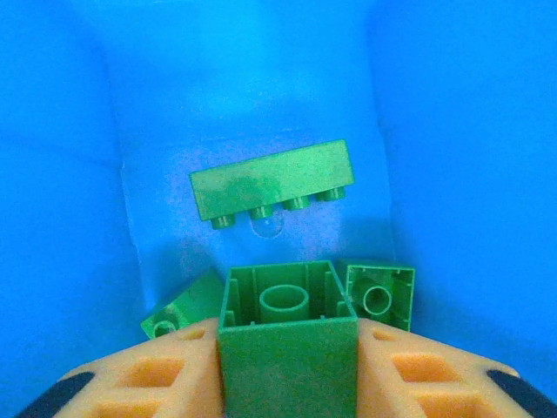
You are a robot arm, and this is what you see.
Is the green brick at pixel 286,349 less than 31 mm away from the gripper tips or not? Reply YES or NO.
YES

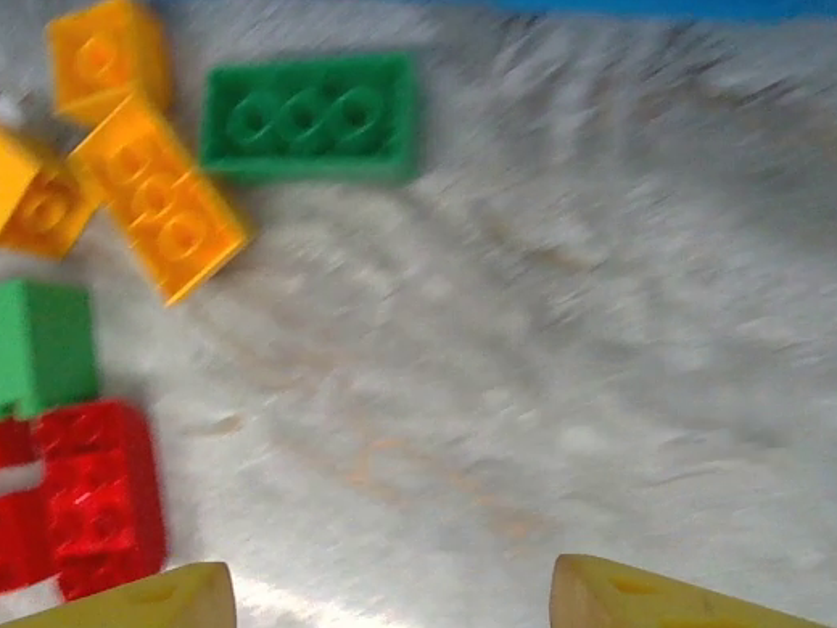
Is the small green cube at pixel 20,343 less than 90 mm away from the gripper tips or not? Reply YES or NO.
NO

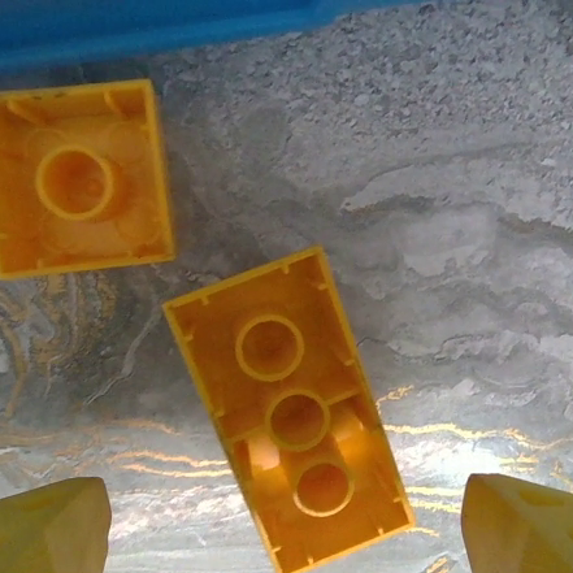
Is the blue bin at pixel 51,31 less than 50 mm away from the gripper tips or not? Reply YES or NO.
NO

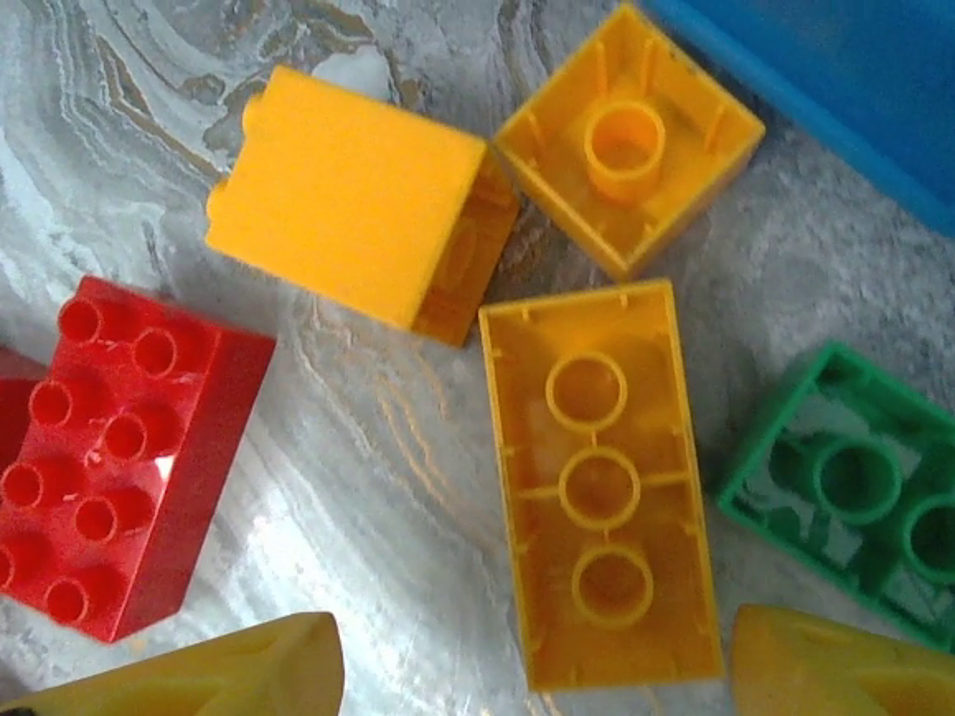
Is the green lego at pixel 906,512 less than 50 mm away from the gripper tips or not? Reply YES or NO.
NO

